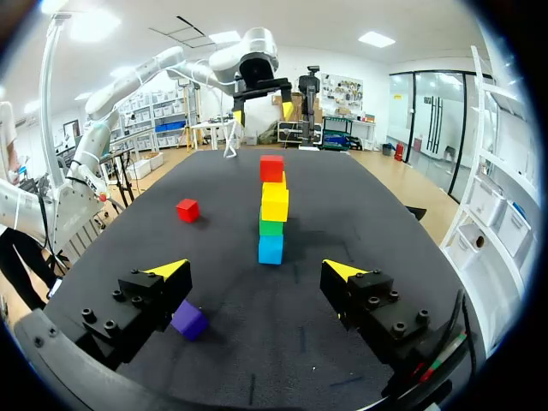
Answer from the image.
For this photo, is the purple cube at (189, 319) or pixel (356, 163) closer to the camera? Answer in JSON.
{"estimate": "purple cube at (189, 319)"}
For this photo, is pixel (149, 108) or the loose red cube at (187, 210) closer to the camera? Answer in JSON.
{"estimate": "loose red cube at (187, 210)"}
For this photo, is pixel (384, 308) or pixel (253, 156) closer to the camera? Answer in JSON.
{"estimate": "pixel (384, 308)"}
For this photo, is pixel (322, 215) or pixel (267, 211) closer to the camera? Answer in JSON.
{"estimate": "pixel (267, 211)"}
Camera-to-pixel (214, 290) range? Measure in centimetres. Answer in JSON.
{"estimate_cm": 19.2}
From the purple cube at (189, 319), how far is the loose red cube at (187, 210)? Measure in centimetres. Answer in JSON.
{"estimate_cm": 20.3}
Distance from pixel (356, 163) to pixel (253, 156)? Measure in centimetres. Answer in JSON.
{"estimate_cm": 39.2}
